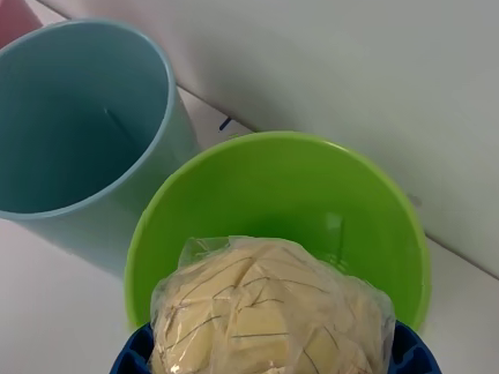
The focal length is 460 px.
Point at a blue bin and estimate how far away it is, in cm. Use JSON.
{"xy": [79, 129], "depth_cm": 44.1}
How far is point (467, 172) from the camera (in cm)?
36.1
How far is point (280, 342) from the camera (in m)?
0.097
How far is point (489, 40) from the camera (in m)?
0.266
